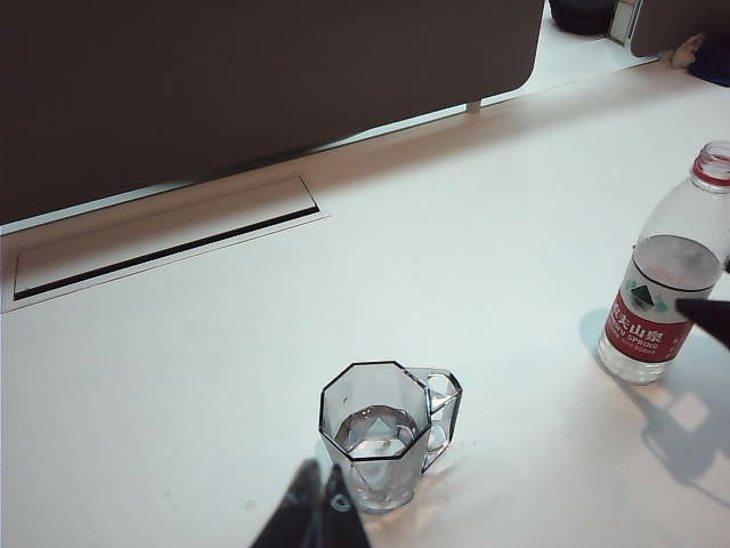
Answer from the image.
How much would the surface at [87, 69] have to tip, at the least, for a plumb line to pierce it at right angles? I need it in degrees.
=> 86°
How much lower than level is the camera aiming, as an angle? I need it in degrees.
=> 45°
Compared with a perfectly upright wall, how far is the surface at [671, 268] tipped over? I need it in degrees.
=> 7°
